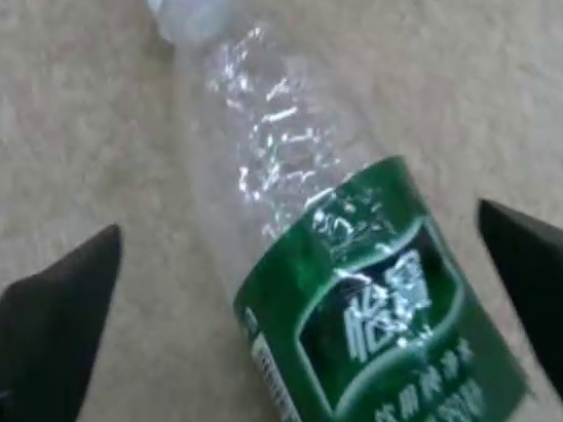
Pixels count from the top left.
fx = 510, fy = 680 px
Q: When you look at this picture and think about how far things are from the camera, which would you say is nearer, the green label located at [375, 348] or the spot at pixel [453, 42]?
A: The green label located at [375, 348] is closest.
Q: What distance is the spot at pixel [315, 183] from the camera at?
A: It's roughly 127 mm from the lens.
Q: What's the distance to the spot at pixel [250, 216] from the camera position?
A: It's roughly 135 mm from the lens.
